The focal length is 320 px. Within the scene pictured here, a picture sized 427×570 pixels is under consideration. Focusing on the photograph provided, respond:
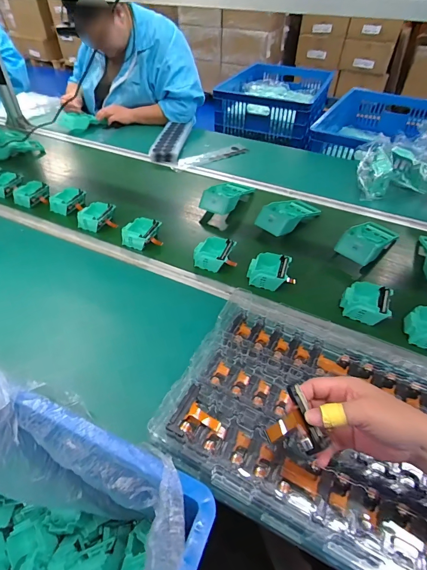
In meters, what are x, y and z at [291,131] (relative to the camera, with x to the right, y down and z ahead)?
(0.418, -0.819, 1.711)

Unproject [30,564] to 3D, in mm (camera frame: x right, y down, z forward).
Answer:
(-298, 455, 522)

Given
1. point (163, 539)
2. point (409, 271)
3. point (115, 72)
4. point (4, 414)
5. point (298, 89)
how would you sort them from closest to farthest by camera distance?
point (163, 539), point (4, 414), point (409, 271), point (115, 72), point (298, 89)

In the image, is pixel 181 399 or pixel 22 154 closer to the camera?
pixel 181 399

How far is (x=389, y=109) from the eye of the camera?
201.0 centimetres

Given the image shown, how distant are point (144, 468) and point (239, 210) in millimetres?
692

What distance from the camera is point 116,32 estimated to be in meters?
1.23

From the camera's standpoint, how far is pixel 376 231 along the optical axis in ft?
2.67

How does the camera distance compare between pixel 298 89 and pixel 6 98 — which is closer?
pixel 6 98

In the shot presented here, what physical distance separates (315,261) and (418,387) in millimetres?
332

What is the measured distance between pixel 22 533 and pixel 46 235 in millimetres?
615

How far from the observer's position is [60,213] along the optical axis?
33.91 inches

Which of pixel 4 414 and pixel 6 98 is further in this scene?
pixel 6 98

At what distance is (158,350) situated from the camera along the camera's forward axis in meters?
0.73

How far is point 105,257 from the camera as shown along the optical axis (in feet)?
2.44

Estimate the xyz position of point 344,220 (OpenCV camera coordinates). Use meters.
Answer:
(0.385, -0.190, 0.941)

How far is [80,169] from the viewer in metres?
1.20

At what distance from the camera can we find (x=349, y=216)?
92.9 centimetres

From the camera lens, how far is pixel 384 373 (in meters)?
0.48

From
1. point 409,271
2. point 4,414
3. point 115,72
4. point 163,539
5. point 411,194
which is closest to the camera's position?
point 163,539

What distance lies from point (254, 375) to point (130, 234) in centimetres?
44.3

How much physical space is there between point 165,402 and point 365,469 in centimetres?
26.1

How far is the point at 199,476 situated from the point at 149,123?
135.3cm
